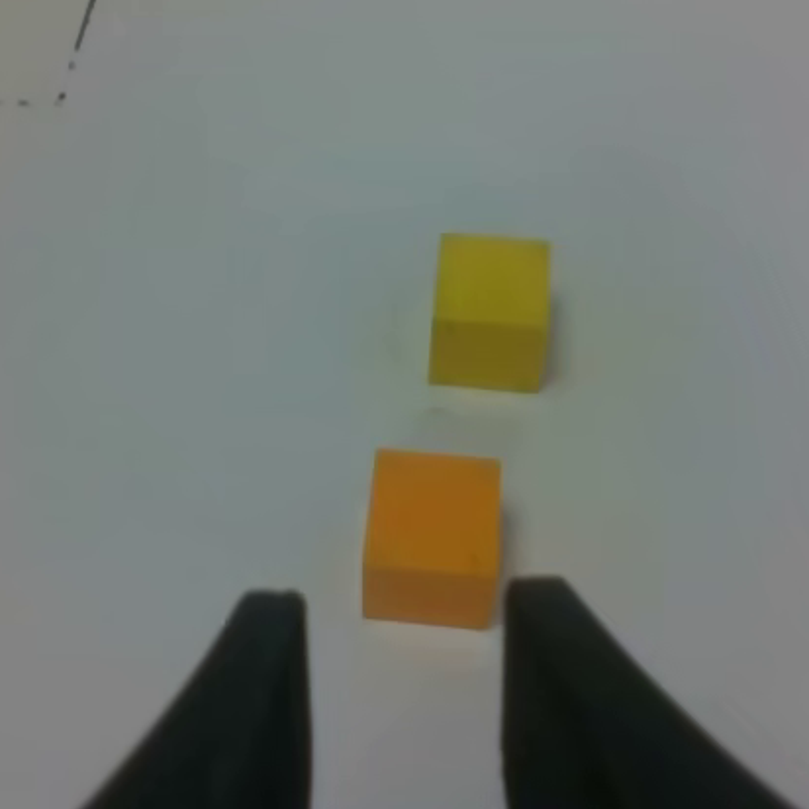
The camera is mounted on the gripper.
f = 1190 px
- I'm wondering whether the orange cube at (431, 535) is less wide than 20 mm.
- No
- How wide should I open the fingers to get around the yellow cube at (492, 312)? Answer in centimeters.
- ~4.1 cm
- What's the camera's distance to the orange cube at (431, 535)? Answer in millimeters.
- ~364 mm
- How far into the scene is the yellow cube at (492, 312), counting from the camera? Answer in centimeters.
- ~41.4 cm
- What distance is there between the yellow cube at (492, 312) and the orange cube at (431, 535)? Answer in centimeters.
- ~8.9 cm
